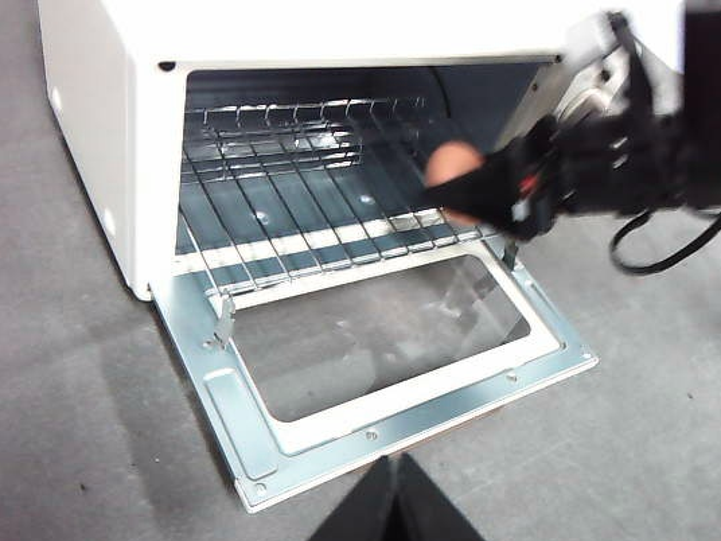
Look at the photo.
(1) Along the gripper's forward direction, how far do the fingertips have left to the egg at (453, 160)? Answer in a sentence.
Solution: Measured along the approach axis, the fingertips are short of the egg at (453, 160) by 33.2 centimeters.
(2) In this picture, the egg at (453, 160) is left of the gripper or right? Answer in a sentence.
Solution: The lateral correction needed for the egg at (453, 160) is to the right.
